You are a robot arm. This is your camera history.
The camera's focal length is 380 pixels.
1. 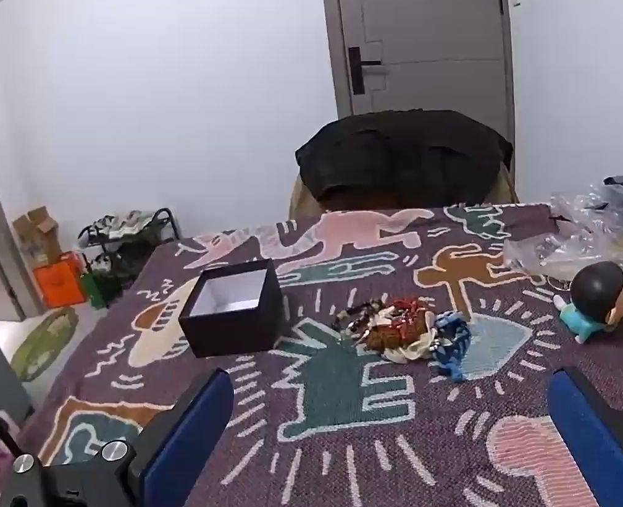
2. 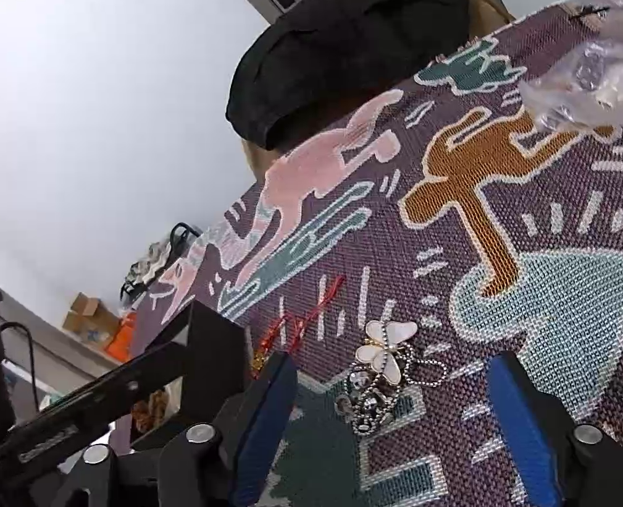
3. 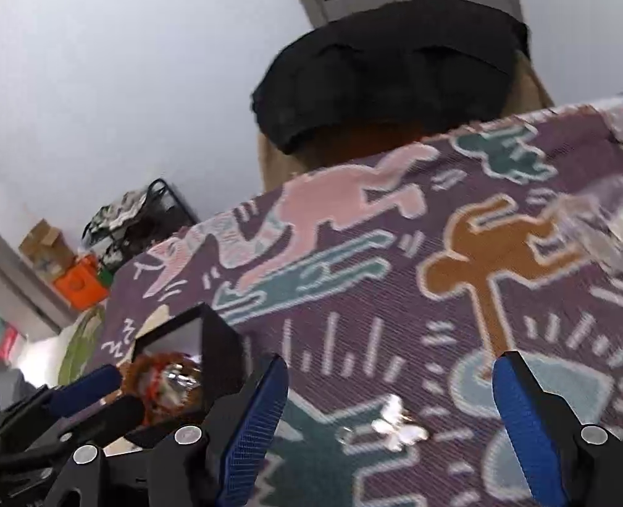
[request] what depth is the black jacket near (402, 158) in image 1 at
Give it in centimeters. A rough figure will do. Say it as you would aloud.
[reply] Eighty-three centimetres.
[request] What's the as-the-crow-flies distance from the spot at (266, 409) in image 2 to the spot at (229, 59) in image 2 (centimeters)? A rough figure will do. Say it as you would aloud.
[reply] One hundred sixty-eight centimetres.
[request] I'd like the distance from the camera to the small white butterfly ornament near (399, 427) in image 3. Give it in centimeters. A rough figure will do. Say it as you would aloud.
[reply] Twenty-four centimetres.
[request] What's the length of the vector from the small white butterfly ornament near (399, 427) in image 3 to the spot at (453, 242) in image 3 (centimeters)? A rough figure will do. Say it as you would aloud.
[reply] Eighteen centimetres.
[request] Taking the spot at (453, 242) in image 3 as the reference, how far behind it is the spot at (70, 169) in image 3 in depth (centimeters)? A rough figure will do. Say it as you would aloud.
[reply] One hundred fifty-four centimetres.
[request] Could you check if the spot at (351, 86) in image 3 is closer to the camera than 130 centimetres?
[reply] Yep.
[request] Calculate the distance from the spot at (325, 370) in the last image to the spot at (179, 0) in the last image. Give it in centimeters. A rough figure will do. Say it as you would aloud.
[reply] One hundred sixty-seven centimetres.
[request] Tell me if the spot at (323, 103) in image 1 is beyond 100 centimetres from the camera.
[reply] Yep.
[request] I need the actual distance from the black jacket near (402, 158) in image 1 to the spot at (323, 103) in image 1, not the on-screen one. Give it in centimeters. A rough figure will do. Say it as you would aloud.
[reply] One hundred eight centimetres.
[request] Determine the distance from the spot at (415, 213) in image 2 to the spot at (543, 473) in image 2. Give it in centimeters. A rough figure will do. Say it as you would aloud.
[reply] Twenty-four centimetres.
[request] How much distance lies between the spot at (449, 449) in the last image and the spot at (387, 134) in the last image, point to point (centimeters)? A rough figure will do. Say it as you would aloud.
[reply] Fifty-three centimetres.
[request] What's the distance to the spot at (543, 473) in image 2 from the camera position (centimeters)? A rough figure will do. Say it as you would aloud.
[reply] Six centimetres.
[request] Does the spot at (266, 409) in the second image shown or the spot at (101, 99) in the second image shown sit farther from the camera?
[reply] The spot at (101, 99) in the second image shown.
